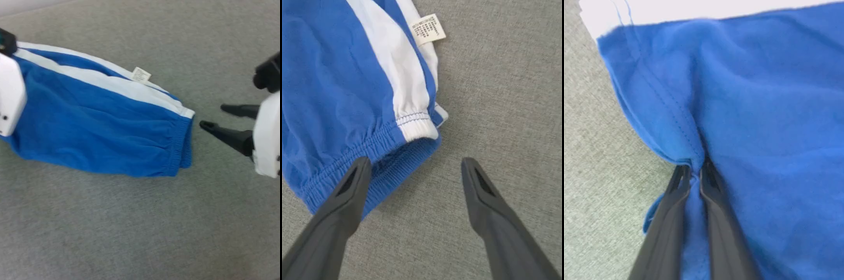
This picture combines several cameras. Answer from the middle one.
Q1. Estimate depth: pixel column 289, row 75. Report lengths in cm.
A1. 18 cm.

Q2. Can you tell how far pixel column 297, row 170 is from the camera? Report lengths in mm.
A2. 162 mm.

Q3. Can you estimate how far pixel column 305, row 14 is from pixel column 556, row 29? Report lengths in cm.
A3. 22 cm.

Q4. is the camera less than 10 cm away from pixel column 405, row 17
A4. Nope.

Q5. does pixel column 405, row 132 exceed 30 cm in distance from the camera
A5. Nope.

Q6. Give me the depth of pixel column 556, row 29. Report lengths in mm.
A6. 200 mm.

